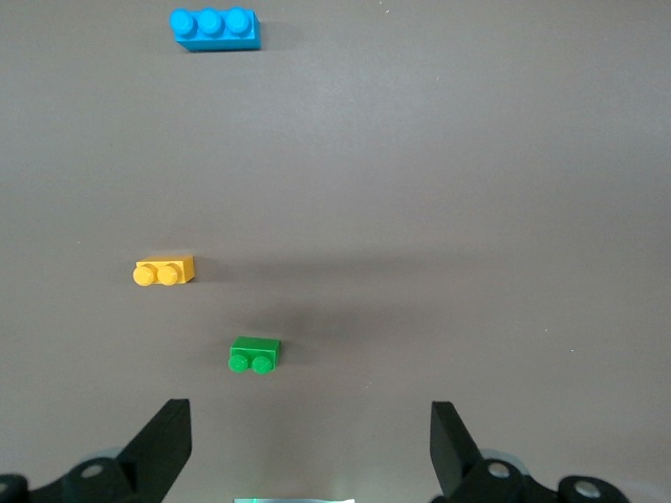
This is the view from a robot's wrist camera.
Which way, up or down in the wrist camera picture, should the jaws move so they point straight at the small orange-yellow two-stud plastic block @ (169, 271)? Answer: up
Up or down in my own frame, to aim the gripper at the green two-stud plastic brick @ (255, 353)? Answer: down
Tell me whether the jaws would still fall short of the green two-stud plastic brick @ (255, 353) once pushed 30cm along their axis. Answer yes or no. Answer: yes
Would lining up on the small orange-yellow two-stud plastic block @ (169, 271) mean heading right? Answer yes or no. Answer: no
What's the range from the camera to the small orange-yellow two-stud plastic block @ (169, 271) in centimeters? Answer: 52.1
